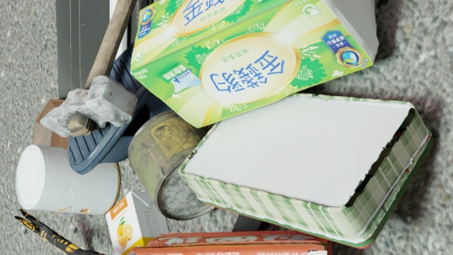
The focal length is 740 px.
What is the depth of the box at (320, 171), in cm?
62.2
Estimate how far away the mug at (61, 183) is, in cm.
92.6
